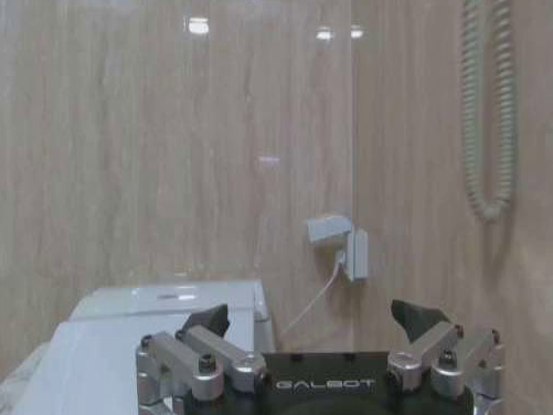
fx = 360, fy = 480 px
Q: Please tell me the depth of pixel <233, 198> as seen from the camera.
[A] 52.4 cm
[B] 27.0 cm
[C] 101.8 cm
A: [C] 101.8 cm
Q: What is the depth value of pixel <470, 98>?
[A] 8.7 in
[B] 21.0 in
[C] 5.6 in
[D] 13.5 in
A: [B] 21.0 in
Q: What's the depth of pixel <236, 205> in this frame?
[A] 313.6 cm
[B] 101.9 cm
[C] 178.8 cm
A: [B] 101.9 cm
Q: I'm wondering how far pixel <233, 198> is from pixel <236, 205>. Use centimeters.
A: 1.9 cm.
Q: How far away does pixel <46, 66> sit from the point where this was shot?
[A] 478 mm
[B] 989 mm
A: [B] 989 mm
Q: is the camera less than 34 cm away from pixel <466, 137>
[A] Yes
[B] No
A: [B] No
